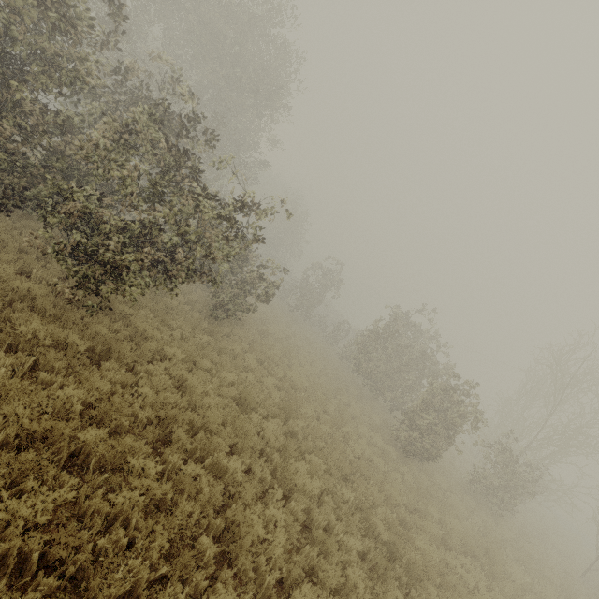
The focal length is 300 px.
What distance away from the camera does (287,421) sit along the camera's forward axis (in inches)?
389

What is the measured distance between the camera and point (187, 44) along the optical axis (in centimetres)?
1894

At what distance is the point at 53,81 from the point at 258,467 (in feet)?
34.1

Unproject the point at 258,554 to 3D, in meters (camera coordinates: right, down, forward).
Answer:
(-0.68, 4.26, 5.00)

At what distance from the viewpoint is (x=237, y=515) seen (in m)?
5.09

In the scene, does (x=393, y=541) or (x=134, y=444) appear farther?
(x=393, y=541)

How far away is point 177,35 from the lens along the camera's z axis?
1836 cm

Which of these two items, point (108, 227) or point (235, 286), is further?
point (235, 286)

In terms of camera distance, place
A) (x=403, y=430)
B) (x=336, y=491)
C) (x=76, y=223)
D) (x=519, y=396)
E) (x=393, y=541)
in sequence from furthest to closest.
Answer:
(x=519, y=396), (x=403, y=430), (x=336, y=491), (x=393, y=541), (x=76, y=223)

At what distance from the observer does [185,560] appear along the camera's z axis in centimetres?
404

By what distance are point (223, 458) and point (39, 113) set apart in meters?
9.75

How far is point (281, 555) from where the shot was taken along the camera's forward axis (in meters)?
5.05

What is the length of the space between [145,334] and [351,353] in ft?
60.3

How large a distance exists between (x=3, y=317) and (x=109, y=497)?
14.4ft

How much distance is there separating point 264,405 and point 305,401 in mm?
3630

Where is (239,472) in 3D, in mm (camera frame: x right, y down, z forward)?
(-1239, 3543, 6145)

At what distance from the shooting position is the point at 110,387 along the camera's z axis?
6.41 meters

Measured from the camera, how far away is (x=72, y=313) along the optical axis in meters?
6.67

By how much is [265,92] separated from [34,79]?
42.6 ft

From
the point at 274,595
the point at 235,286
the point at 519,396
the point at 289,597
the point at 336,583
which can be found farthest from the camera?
the point at 519,396

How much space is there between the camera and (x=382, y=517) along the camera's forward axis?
7980 mm

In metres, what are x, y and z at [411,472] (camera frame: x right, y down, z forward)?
(4.73, 7.30, 12.66)
